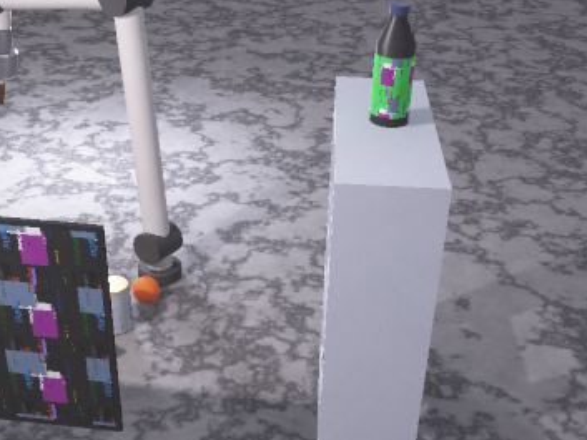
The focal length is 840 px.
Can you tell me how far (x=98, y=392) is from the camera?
129.4 centimetres

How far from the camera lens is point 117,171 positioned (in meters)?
2.536

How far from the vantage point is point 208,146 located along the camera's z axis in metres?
2.725

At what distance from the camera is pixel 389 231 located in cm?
115.5

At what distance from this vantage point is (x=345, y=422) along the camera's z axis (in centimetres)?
131.9

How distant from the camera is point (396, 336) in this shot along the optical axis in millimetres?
1236

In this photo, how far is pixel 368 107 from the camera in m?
1.385

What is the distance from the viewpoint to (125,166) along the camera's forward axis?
2570 mm

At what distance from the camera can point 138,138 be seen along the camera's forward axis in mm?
1840
